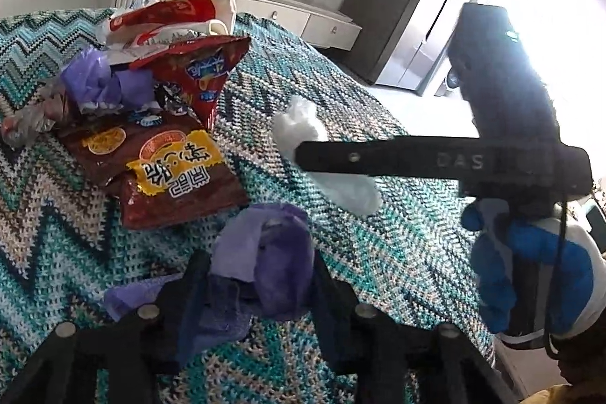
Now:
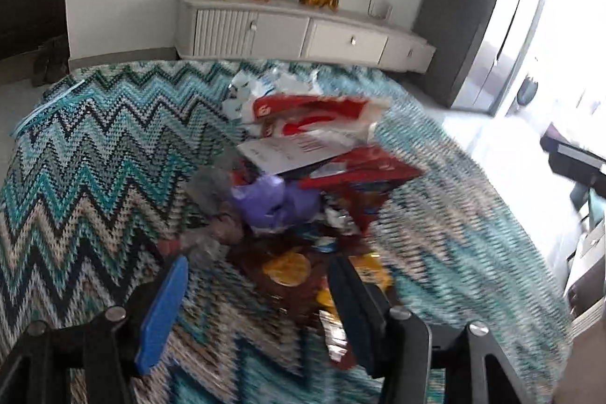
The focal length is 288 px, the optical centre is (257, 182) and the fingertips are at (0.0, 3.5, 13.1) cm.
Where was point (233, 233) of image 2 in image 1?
[59, 108]
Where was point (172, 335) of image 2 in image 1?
out of view
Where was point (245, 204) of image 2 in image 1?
[68, 75]
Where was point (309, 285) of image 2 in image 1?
[121, 153]
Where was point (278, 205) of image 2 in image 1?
[101, 79]
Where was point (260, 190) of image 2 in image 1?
[82, 64]
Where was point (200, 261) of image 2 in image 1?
[27, 135]
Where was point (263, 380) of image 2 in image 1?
[60, 249]
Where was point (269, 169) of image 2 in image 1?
[108, 62]
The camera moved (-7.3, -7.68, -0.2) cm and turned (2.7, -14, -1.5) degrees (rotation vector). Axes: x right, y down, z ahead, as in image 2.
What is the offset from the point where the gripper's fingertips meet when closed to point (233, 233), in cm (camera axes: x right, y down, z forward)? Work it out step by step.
Same point in image 1: (59, 108)
Lens distortion: too large to triangulate
Estimated depth ≈ 18.3 cm
Right of the camera = (x - centre x) × depth / focal length = (233 - 257) × 18.3 / 288 = -1.5 cm
Down from the camera = (y - centre y) × depth / focal length = (233 - 182) × 18.3 / 288 = 3.2 cm
Offset = (right, down, depth) - fingertips = (-1.5, 3.2, 18.3) - (0.0, 3.5, 13.1) = (-1.5, -0.3, 5.2) cm
Would the fingertips close on that exact spot? no
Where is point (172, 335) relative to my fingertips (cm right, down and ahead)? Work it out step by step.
Same point in image 1: out of view, so can't triangulate
Estimated depth ≈ 14.8 cm
Right of the camera ≈ -5.1 cm
Down from the camera ≈ 9.1 cm
Offset = (right, down, depth) - fingertips = (-5.1, 9.1, 14.8) - (0.0, 3.5, 13.1) = (-5.1, 5.6, 1.7) cm
Would the fingertips close on that exact spot? no
